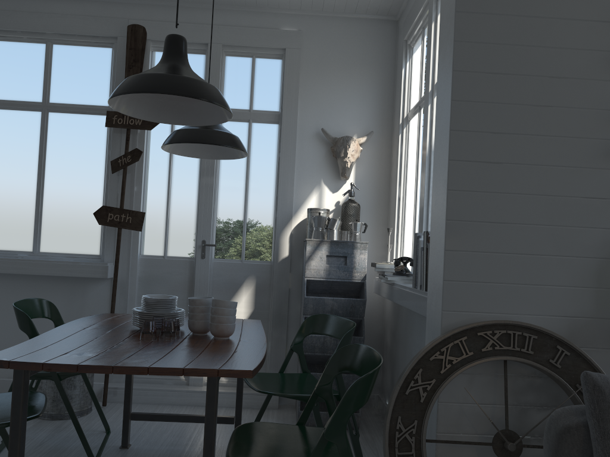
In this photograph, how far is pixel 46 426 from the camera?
398 centimetres

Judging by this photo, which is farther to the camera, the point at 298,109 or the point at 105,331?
the point at 298,109

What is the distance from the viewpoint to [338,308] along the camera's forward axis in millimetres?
4227

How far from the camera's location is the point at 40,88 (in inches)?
194

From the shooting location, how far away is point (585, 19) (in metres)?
2.64

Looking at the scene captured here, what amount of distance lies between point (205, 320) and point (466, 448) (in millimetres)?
1496

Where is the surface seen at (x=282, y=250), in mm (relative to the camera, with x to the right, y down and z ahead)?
(-212, 118, 4885)

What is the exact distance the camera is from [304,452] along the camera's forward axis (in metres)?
2.24

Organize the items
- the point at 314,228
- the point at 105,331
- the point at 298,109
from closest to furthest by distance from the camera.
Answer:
the point at 105,331 < the point at 314,228 < the point at 298,109

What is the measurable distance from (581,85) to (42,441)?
402 cm

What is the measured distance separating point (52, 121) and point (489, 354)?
4.35m

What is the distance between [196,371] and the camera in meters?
2.10

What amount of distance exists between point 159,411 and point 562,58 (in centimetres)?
391

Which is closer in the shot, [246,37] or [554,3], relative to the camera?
[554,3]

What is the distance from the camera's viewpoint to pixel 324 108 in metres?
4.95

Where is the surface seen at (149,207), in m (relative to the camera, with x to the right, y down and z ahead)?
(-1.45, -0.28, 4.93)

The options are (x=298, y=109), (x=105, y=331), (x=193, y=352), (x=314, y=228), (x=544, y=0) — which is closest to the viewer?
(x=193, y=352)

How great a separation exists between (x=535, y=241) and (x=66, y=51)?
4.46m

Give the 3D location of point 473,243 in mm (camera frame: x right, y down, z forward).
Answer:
(825, 25, 2591)

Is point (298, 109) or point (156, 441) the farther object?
point (298, 109)

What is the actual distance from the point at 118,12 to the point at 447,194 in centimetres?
384

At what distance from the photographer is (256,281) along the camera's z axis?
4932 mm

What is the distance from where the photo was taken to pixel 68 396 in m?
4.15
